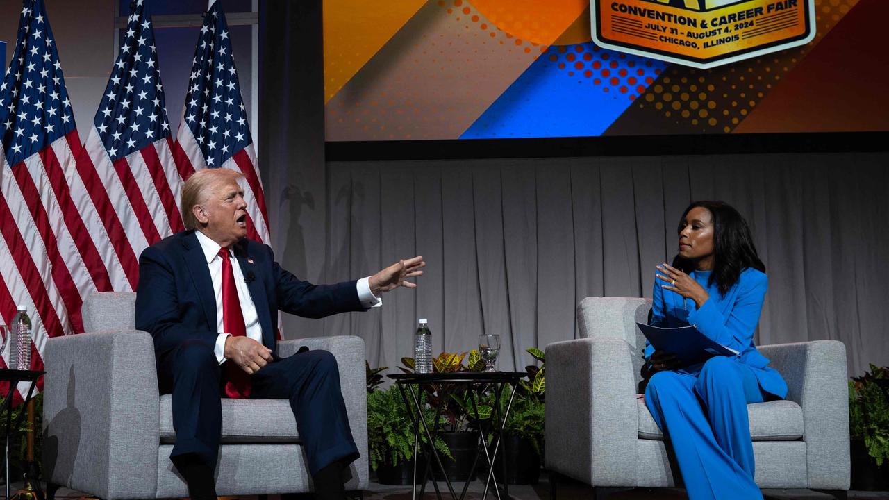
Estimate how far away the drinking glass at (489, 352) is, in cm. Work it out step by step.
Opposite edges: (489, 334), (489, 371)
Real size ~ 14.6 cm
Apparent size = 371 - 334 = 37 px
Focal length ~ 790 px
Depth = focal length * real size / apparent size = 790 * 14.6 / 37 = 311.7 cm
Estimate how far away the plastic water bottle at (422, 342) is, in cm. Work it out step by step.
Opposite edges: (423, 318), (423, 373)
Real size ~ 22.8 cm
Apparent size = 373 - 318 = 55 px
Depth = focal length * real size / apparent size = 790 * 22.8 / 55 = 327.5 cm
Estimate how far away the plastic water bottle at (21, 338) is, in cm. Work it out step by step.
Opposite edges: (23, 305), (18, 370)
Real size ~ 27.5 cm
Apparent size = sqrt((23 - 18)**2 + (370 - 305)**2) = 65 px
Depth = focal length * real size / apparent size = 790 * 27.5 / 65 = 334.2 cm
